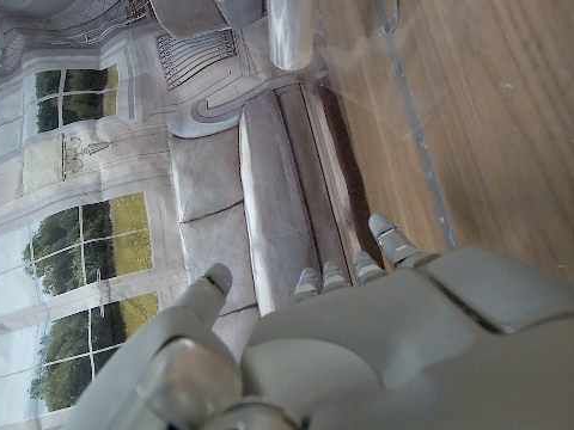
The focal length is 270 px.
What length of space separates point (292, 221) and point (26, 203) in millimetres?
578

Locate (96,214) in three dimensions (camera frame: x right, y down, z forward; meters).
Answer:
(-0.392, -0.001, 0.543)

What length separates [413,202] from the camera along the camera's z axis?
286mm

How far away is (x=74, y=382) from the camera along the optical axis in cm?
47.0

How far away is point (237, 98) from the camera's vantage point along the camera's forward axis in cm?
58.2

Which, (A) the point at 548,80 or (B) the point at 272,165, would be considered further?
(B) the point at 272,165

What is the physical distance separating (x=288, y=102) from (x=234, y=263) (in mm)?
317

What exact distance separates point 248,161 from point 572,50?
479 millimetres

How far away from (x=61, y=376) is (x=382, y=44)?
0.698 metres

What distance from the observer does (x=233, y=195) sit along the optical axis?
54.3cm

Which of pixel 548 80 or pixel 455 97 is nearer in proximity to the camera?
pixel 548 80

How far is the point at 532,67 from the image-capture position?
0.396 ft

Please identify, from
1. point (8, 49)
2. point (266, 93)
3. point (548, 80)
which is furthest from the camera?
point (8, 49)

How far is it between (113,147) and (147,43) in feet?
0.905

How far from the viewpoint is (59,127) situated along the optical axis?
1.983ft

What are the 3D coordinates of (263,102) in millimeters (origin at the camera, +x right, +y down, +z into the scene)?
(-49, -215, 558)

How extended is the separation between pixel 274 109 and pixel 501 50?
0.451 meters

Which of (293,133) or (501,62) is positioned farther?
(293,133)

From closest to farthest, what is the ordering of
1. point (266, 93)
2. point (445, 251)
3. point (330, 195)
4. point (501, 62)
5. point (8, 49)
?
point (501, 62) < point (445, 251) < point (330, 195) < point (266, 93) < point (8, 49)

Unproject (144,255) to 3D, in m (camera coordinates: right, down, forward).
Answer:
(-0.285, 0.074, 0.527)

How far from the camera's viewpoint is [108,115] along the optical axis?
0.613 meters

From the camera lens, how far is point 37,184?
57.2 cm

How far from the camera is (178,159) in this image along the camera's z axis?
0.587 metres
